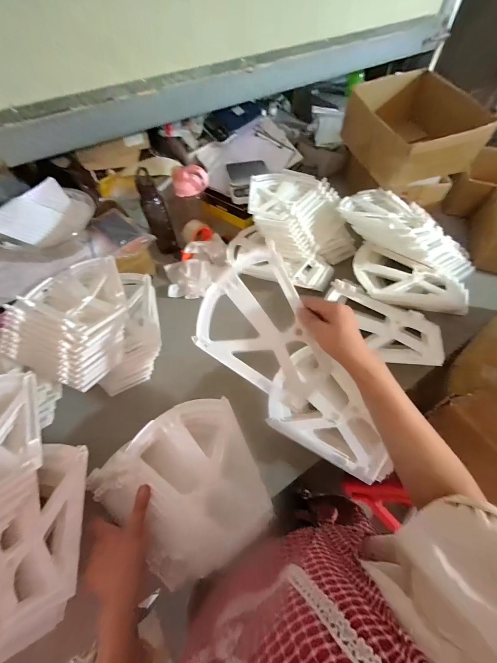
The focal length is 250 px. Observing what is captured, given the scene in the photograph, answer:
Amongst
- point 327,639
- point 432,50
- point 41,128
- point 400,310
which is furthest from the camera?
point 432,50

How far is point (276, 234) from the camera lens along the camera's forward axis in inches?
26.06

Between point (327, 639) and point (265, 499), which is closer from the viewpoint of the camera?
point (327, 639)

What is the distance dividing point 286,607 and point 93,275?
64.6 centimetres

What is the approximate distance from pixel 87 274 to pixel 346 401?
635 mm

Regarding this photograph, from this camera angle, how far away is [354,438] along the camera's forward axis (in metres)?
0.463

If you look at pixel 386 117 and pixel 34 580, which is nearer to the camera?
pixel 34 580

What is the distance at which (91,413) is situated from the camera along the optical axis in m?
0.647

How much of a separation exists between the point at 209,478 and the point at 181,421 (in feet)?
0.378

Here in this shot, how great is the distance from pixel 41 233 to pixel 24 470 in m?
0.600

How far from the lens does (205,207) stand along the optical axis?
0.885 m

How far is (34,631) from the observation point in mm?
376

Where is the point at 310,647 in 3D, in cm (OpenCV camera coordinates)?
(4.4, 22.7, 18.1)

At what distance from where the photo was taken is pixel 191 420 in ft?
1.604

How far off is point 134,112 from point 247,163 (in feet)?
1.234

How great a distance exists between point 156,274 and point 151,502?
0.604 m

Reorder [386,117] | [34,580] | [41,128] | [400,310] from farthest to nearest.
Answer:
[386,117]
[41,128]
[400,310]
[34,580]

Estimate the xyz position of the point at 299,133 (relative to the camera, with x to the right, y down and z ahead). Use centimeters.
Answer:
(21.7, -84.0, 107.3)

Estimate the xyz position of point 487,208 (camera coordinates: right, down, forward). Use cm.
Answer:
(75.2, -38.7, 79.2)

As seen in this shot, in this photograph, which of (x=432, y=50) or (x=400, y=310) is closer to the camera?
(x=400, y=310)

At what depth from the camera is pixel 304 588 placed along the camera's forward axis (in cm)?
22.6

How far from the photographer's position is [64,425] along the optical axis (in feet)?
1.999

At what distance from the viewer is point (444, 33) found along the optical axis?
1054 millimetres
